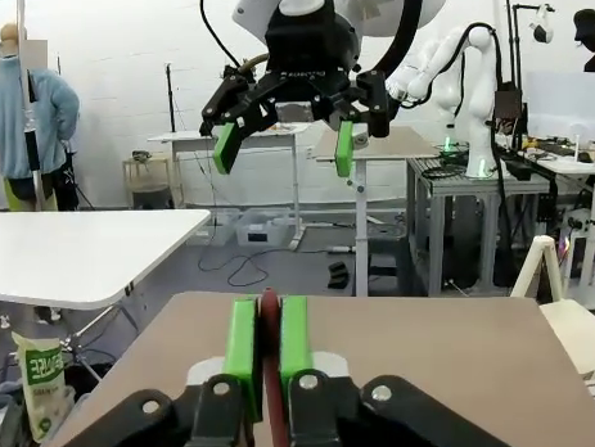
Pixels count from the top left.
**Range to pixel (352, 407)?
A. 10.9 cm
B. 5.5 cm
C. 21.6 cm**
A

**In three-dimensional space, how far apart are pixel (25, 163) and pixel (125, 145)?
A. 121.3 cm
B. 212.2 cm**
B

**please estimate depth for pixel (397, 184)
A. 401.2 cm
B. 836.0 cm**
A

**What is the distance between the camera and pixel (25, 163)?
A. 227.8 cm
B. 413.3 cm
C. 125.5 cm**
A

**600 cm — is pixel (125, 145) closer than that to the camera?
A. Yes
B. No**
A

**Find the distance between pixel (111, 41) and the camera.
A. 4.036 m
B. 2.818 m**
A

